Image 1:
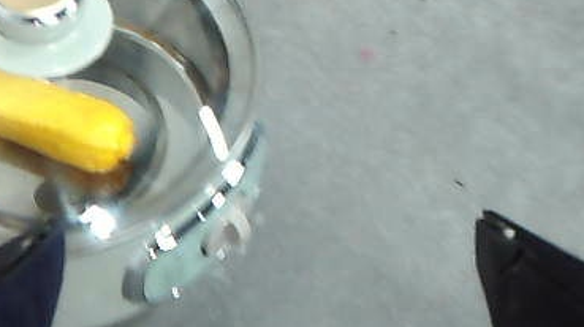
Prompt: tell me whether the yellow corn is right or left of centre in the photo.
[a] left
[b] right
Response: [a]

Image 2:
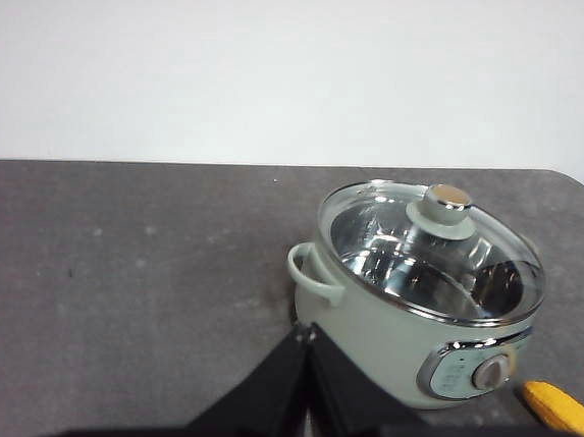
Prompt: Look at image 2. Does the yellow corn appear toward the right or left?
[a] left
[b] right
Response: [b]

